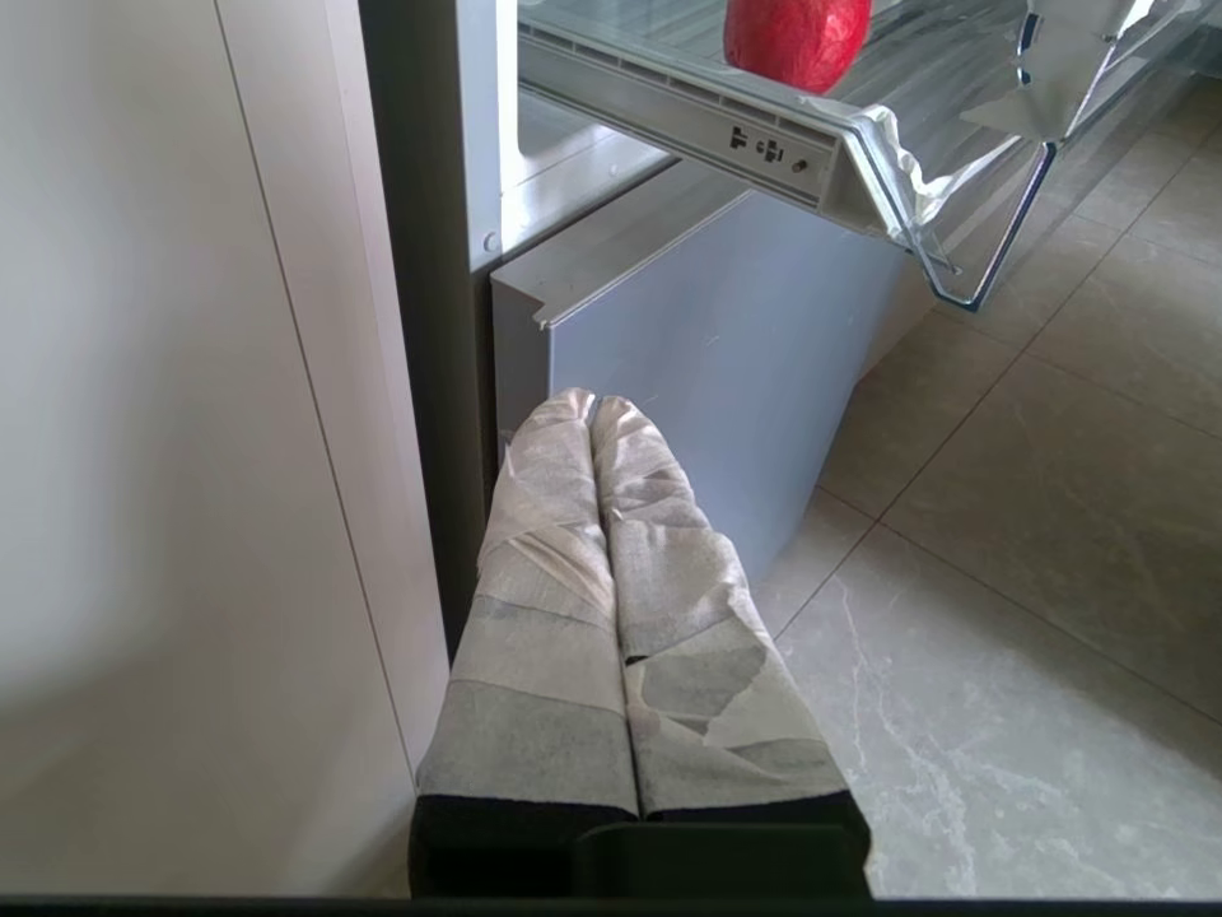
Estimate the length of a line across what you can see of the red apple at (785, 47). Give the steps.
True size ~ 7.3 cm
Opposite edges: (724, 47), (861, 47)
Apparent size = 861 - 724 = 137 px
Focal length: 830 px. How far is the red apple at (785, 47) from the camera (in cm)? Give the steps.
Depth = focal length * true size / apparent size = 830 * 7.3 / 137 = 44.2 cm
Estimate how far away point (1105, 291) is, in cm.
179.6
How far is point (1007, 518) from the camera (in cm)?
137.1
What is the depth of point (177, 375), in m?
0.383
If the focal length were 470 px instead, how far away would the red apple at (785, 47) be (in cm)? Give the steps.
Depth = focal length * true size / apparent size = 470 * 7.3 / 137 = 25.0 cm
